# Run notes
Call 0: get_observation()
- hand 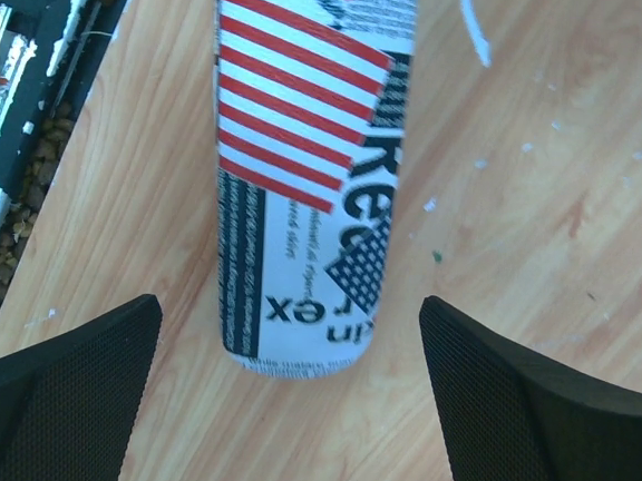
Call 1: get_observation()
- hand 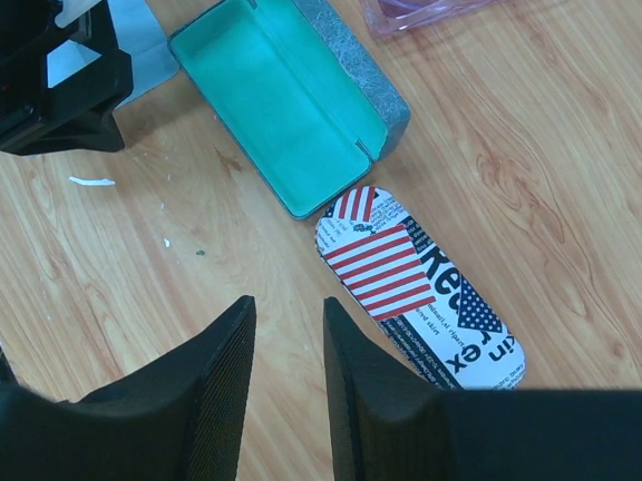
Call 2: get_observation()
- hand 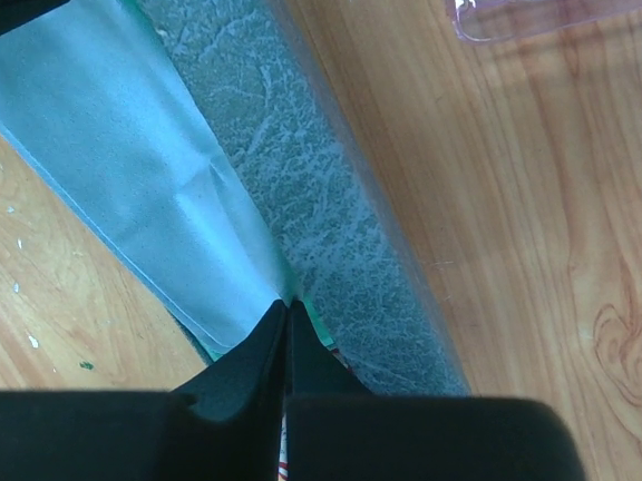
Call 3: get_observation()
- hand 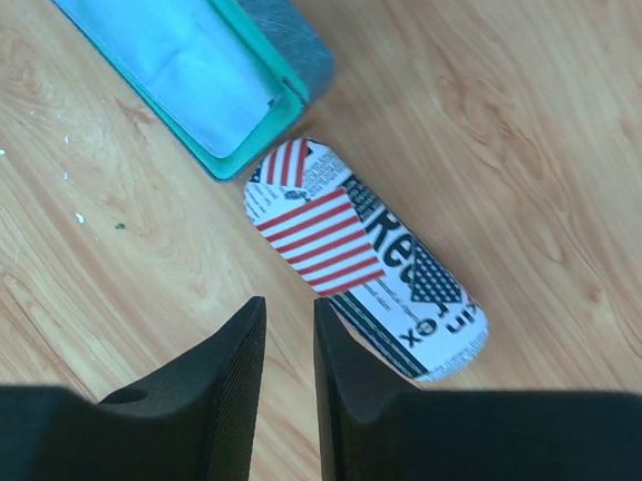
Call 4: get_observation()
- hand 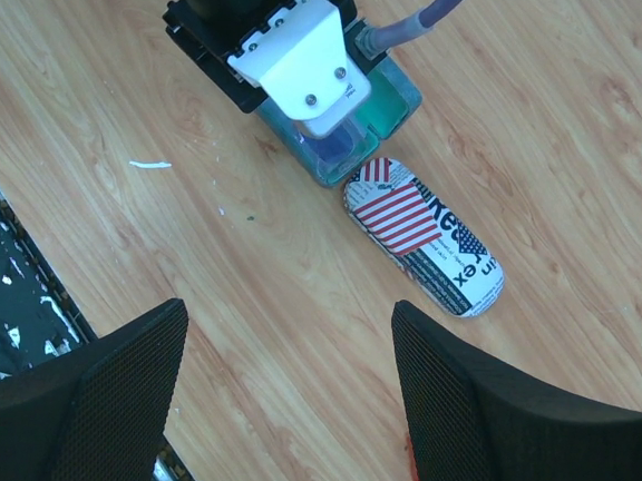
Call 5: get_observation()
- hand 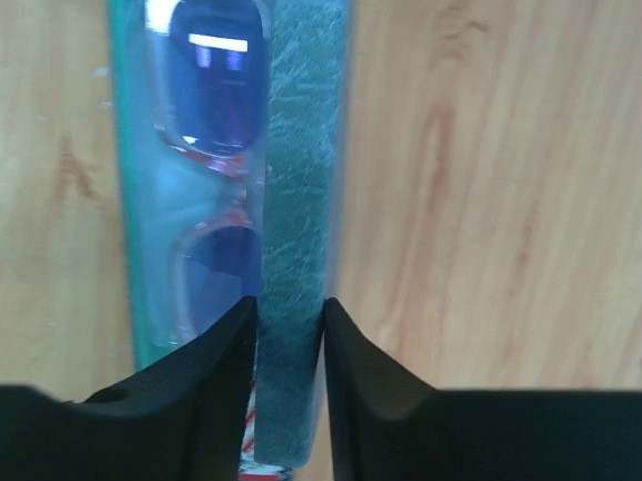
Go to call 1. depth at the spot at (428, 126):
34.3cm.
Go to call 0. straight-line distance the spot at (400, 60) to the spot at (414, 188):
6.6cm.
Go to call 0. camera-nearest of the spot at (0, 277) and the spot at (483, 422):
The spot at (483, 422).
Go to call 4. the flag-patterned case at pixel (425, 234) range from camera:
40.0cm.
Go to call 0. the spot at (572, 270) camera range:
23.2cm.
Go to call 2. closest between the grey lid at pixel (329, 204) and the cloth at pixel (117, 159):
The grey lid.
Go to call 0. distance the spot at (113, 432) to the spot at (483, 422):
8.7cm.
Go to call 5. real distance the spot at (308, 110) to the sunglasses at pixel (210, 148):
7.9cm.
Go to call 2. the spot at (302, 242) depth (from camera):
8.8cm.
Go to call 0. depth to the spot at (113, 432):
11.6cm.
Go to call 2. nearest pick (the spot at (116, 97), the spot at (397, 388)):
The spot at (397, 388).
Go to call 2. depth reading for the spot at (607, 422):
18.5cm.
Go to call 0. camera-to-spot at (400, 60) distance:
14.7cm.
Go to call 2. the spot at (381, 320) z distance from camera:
9.3cm.
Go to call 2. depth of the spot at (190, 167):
14.9cm.
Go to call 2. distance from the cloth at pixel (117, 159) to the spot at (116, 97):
1.9cm.
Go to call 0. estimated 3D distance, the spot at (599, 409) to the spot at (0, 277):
20.6cm.
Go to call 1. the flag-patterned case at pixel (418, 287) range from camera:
29.2cm.
